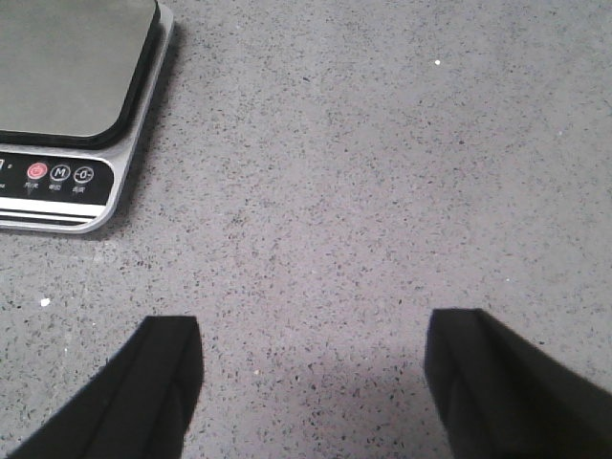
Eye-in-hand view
what depth is point column 551, row 409 at
Tell me briefly.
Answer:
That's 7.3 cm.
what depth is point column 511, row 373 at
Tell me briefly.
Answer:
That's 8.5 cm.
what depth is point column 276, row 23 at
Tell me briefly.
Answer:
That's 40.1 cm.
what depth is point column 595, row 281 at
Tell me briefly.
Answer:
That's 28.9 cm.
what depth is point column 580, row 107 at
Tell me briefly.
Answer:
That's 36.0 cm.
what depth is point column 286, row 230 at
Tell me briefly.
Answer:
That's 30.1 cm.
How far back from the lens is point column 377, row 137? Tell me briefly.
Answer:
It's roughly 34.2 cm from the lens.
Distance of point column 551, row 409 relative to point column 286, row 230? Tell me briefly.
Answer:
About 23.4 cm apart.
